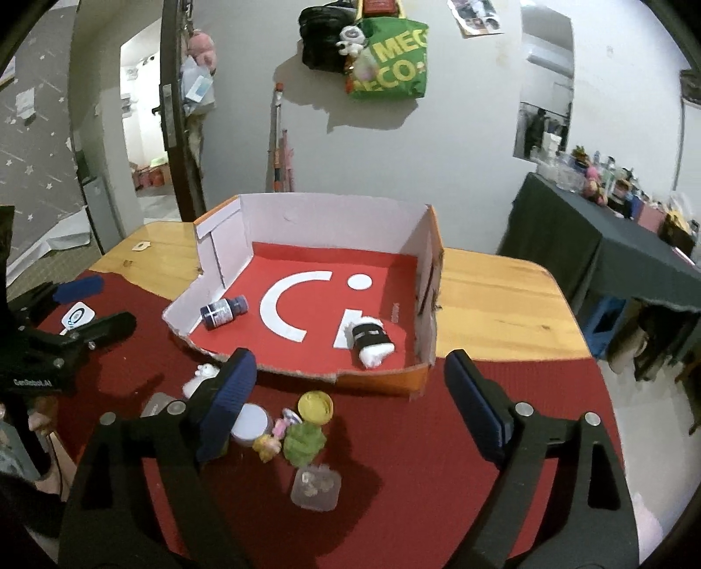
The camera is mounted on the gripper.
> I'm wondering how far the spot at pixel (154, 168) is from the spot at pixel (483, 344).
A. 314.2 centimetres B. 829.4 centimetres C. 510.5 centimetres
C.
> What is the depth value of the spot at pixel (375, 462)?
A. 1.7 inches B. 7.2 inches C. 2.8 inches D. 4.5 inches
B.
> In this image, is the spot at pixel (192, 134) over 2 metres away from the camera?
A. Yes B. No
B.
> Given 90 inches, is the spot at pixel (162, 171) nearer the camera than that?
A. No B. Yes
A.
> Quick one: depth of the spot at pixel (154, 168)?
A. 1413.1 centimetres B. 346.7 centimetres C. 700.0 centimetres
B.
